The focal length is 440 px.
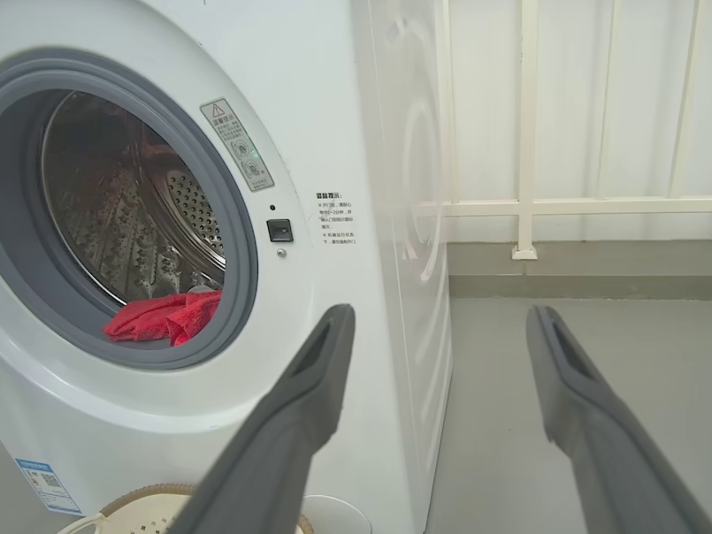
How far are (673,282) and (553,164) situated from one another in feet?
1.390

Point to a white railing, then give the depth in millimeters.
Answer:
(657, 204), 975 millimeters

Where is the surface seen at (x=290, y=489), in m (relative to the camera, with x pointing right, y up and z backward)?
(-0.010, -0.034, -0.069)

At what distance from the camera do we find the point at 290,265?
1.389 feet

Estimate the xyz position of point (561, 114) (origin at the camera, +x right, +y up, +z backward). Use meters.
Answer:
(0.526, 0.394, -1.026)

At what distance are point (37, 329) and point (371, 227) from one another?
45.0 cm

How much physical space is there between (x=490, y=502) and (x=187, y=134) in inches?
23.75

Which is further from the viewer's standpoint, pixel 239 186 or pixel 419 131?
pixel 419 131

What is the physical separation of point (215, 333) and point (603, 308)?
88.9cm

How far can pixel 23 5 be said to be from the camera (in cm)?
38.4

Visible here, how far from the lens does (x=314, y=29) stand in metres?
0.309

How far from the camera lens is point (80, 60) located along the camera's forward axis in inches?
15.45

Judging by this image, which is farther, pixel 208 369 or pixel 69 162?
pixel 69 162

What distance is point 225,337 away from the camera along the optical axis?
0.486 m

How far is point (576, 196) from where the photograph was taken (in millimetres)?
1098

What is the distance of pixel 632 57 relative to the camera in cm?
92.5

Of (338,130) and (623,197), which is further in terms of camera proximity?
(623,197)

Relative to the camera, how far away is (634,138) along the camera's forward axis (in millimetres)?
995
